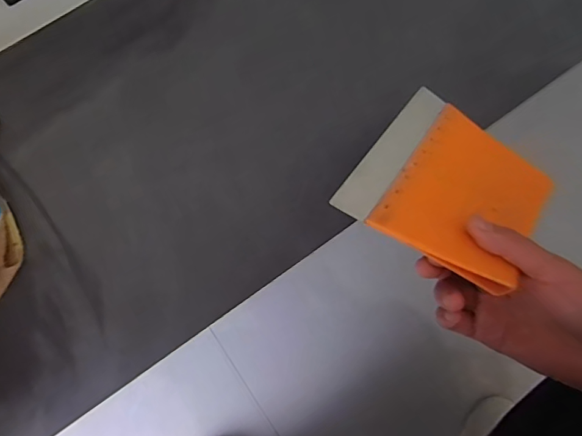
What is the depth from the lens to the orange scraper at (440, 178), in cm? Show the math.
Opposite edges: (350, 173), (518, 285)
Real span parallel to the image plane ≈ 14.9 cm
Span in pixels = √((518 - 350)² + (285 - 173)²) = 202 px
Focal length ≈ 460 px
Depth = focal length · real span / span in pixels = 460 · 14.9 / 202 = 33.9 cm
